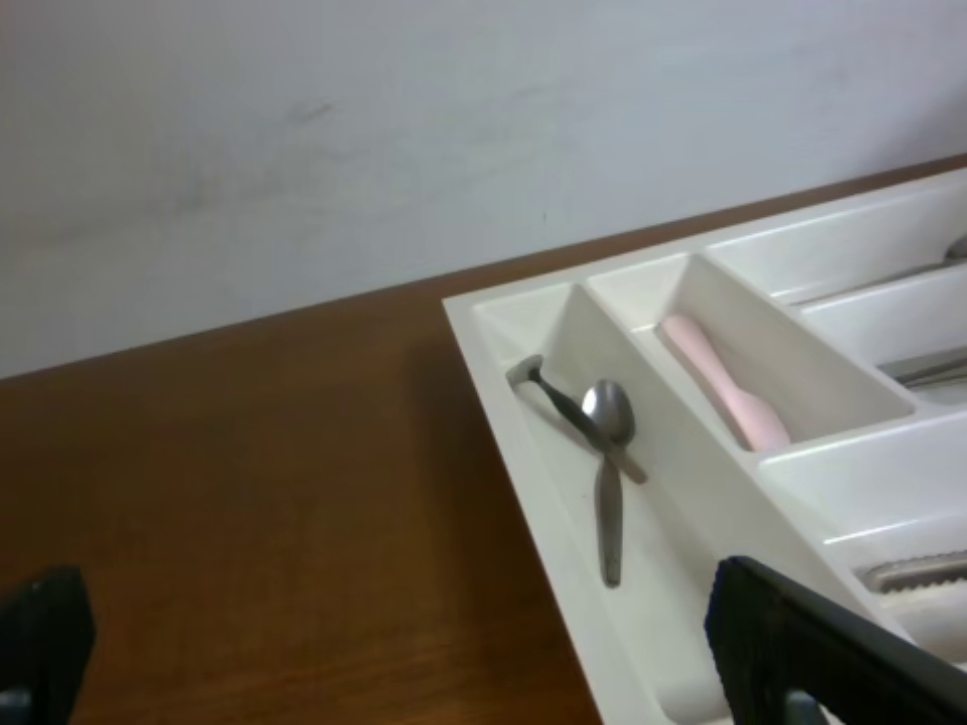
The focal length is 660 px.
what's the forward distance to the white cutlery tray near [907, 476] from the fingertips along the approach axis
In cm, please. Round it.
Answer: 15
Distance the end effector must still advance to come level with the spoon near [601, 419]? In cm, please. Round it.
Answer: 25
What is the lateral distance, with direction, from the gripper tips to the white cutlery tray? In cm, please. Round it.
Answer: right: 21
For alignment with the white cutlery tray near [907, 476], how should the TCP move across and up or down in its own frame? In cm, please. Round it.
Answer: right: 21; down: 9
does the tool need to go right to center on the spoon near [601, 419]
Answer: yes
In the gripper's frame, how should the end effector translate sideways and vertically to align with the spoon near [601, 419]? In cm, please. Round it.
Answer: right: 11; down: 12
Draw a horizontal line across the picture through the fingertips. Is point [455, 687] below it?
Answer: yes
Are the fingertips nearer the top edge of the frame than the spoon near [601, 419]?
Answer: no
